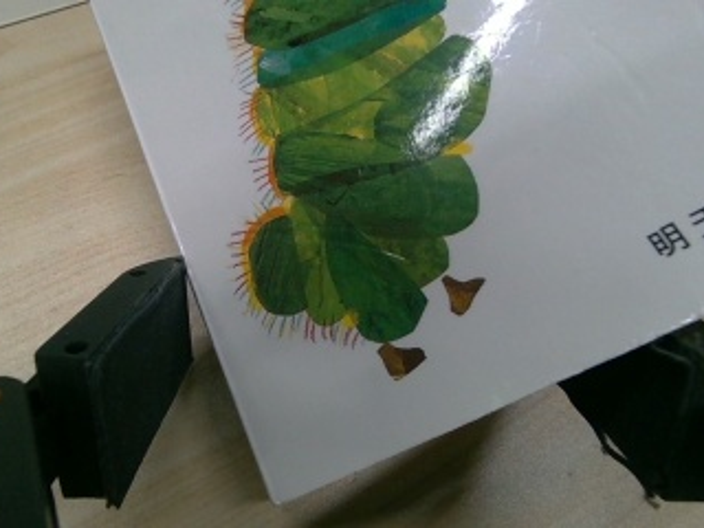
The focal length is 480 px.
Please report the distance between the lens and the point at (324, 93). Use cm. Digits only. 8.3
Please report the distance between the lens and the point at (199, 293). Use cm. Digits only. 8.3
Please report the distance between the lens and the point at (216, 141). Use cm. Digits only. 8.7
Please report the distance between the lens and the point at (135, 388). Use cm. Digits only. 6.8
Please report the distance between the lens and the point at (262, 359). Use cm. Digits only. 7.9
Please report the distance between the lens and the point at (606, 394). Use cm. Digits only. 8.3
